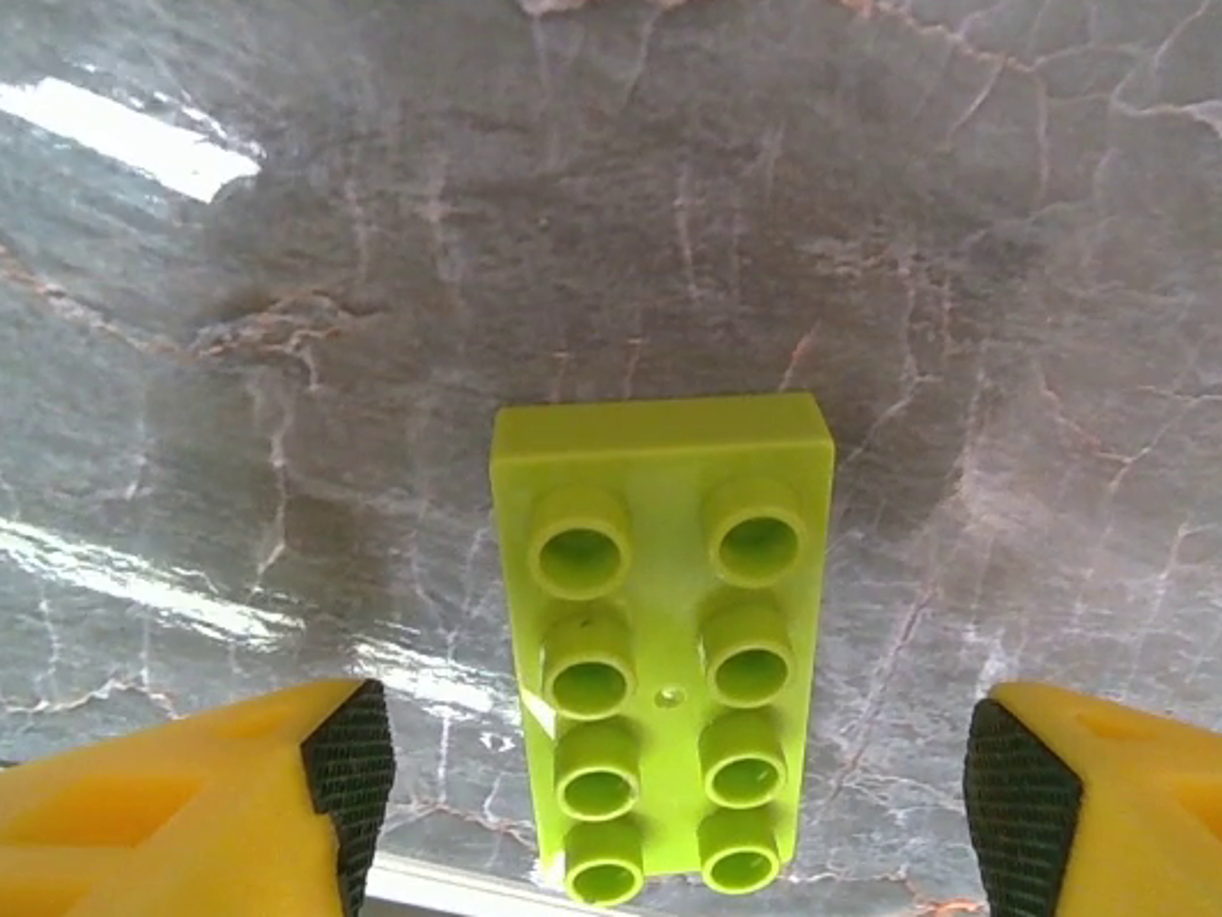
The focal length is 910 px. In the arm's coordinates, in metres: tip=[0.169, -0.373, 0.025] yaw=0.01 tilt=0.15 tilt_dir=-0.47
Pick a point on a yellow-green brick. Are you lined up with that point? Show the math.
Yellow-green brick: at (660, 520)
Spot straight below the gripper: (674, 700)
Offset right in the picture ≈ -0.001 m
Offset up in the picture ≈ 0.024 m
Picture right, in the arm's axes = (cos(yaw), sin(yaw)) = (cos(0.01), sin(0.01)) = (1.000, 0.010)
Picture up, in the arm's axes = (-sin(yaw), cos(yaw)) = (-0.010, 1.000)
Move = offset right × picture right + offset up × picture up = -0.001 × (1.000, 0.010) + 0.024 × (-0.010, 1.000) = (-0.001, 0.024) m
New position = tip + move = (0.169, -0.373) + (-0.001, 0.024) = (0.168, -0.349) m
Distance to move = √((-0.001)² + 0.024²) = 0.024 m
Lined up (within 0.02 m)? 0.024 ≥ 0.02, so no
